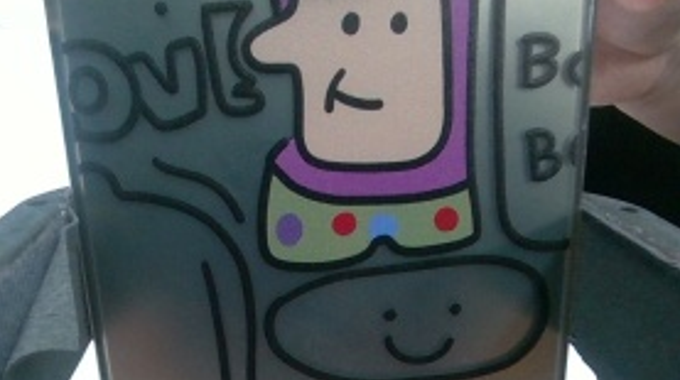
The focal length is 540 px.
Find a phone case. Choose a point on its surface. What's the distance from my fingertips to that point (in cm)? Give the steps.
Where the fingertips would meet: at (323, 227), depth ≈ 10.8 cm
Phone case: at (322, 104), depth ≈ 7.2 cm
Forward = object depth - fingertip depth = 7.2 - 10.8 = -3.6 cm
Right of the fingertips ≈ -0.2 cm
Down from the fingertips ≈ -1.5 cm
Total distance = √(forward² + right² + down²) = √((-3.6)² + (-0.2)² + (-1.5)²) = 3.9 cm
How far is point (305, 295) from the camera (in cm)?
7.8
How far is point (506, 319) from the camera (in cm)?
8.3
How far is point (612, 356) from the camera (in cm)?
8.0
